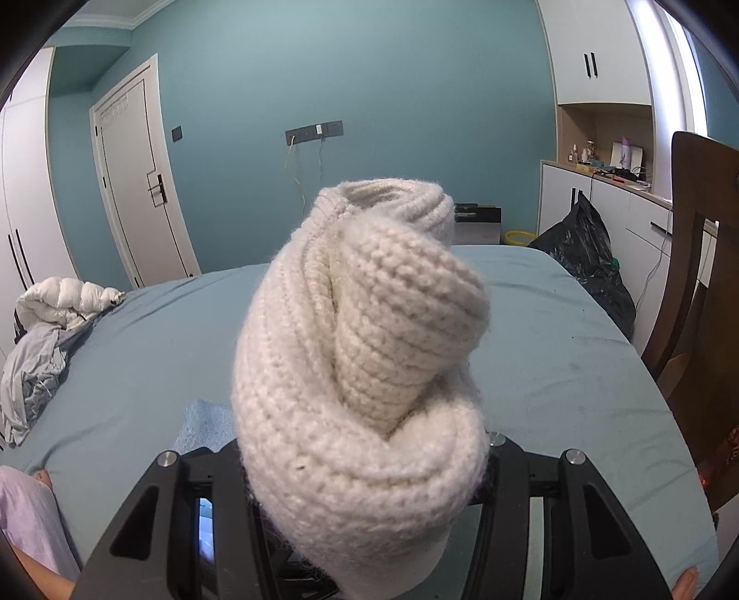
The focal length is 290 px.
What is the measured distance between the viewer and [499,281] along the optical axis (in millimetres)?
696

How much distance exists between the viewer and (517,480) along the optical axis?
0.066 metres

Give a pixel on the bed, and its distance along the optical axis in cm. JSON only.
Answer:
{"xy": [554, 333], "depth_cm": 50.3}

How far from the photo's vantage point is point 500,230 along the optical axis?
1.884 m

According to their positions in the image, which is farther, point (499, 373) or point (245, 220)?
point (245, 220)

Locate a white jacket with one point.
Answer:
[65,300]

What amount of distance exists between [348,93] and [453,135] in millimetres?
774

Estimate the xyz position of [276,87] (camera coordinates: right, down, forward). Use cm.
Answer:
(-64.9, -159.2, 143.1)

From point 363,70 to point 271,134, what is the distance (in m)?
0.778

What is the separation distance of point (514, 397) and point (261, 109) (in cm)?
217.7

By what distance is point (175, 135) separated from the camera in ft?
5.045

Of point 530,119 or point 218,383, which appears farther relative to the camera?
point 530,119

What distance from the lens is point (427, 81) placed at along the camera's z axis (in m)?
1.414

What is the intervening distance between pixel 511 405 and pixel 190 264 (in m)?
2.612

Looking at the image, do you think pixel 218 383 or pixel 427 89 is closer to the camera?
pixel 218 383

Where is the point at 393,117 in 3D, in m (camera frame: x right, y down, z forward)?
(0.150, -1.350, 1.587)

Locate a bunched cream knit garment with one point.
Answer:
(365, 351)

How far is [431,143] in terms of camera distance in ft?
5.528

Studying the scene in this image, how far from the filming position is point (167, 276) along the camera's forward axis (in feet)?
7.247

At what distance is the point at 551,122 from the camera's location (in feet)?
4.812
